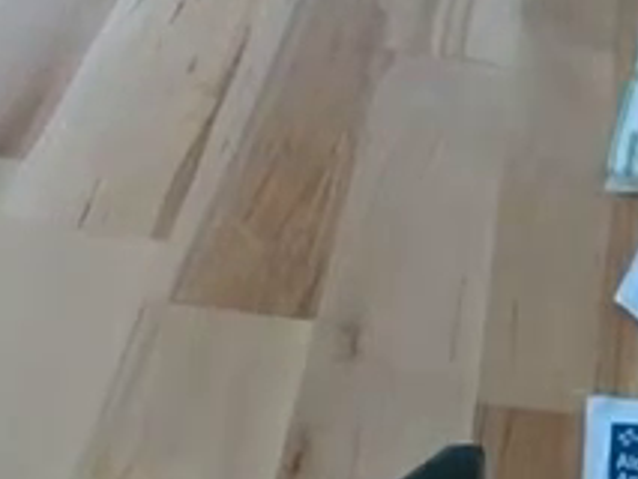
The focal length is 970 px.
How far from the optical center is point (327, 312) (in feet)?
0.86

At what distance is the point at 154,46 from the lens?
0.34 m

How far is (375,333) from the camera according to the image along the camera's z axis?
0.843 ft

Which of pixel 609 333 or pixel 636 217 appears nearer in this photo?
pixel 609 333

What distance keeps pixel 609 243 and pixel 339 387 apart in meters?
0.09

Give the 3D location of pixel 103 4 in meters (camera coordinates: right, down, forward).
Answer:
(-0.068, -0.077, 0.357)

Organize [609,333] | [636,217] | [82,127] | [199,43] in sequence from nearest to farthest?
1. [609,333]
2. [636,217]
3. [82,127]
4. [199,43]

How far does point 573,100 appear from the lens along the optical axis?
12.62 inches

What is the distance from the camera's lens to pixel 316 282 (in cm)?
27.0

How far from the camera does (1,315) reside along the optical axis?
26.6cm

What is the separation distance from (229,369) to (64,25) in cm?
15.1

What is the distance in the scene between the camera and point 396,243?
10.97 inches

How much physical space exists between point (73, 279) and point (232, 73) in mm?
93

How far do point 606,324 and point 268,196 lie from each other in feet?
0.34

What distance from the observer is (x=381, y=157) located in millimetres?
304

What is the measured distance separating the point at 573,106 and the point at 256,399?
0.489ft

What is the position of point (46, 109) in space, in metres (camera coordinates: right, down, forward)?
(-0.078, -0.038, 0.321)

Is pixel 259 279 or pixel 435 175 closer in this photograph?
pixel 259 279

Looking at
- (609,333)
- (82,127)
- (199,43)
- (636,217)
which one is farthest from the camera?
(199,43)

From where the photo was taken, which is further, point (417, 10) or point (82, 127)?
point (417, 10)

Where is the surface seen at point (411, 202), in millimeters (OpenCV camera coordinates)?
(28, -11, 290)

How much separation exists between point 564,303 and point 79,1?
197mm

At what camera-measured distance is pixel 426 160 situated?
0.992 ft
